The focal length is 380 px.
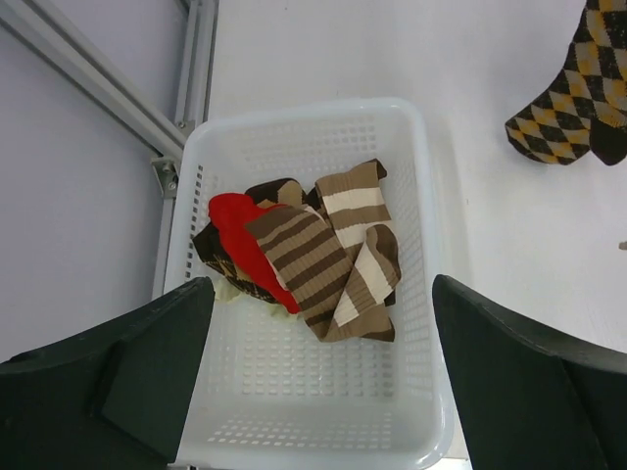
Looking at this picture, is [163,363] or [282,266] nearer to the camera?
[163,363]

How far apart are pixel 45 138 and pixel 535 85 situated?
1.829 feet

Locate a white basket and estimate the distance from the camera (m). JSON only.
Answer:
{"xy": [313, 123], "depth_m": 0.420}

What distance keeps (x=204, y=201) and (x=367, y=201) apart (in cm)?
18.9

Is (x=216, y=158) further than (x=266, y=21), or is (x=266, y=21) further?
(x=266, y=21)

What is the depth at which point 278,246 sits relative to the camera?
0.392 metres

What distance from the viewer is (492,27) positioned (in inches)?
20.60

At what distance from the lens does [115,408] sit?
81 millimetres

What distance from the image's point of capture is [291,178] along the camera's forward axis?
0.492 meters

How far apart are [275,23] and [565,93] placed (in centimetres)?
45.7

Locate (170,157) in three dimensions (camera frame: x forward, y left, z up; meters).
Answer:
(0.490, 0.190, 0.101)

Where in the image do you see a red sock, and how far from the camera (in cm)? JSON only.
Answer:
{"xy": [236, 220], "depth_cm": 44.9}

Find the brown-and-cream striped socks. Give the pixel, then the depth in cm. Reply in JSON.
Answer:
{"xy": [333, 255], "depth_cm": 40.2}

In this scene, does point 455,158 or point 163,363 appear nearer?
point 163,363

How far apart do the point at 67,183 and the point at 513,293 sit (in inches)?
18.80

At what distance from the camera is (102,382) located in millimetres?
76

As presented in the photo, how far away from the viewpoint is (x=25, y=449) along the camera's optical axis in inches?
2.41

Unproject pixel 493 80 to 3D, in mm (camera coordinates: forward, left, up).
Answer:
(498, -229, 203)

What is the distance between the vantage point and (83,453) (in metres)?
0.073

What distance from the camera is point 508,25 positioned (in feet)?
1.703
